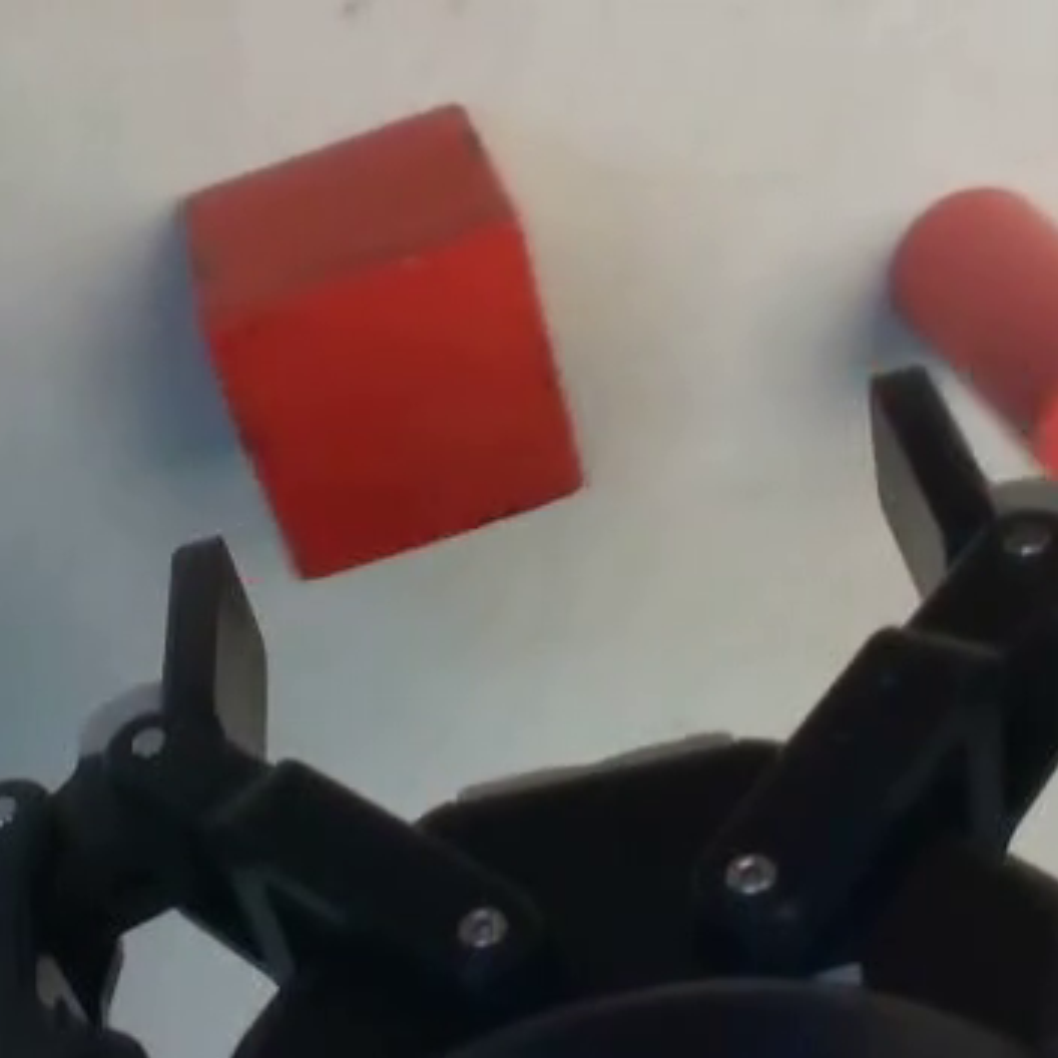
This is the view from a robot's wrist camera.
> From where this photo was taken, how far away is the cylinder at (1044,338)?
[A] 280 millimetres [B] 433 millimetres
[A] 280 millimetres
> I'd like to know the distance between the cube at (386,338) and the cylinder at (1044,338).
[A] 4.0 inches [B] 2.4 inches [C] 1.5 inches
[A] 4.0 inches
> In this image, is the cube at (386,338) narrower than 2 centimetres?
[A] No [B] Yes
[A] No
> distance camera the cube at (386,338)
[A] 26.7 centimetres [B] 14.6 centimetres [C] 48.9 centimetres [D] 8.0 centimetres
[A] 26.7 centimetres
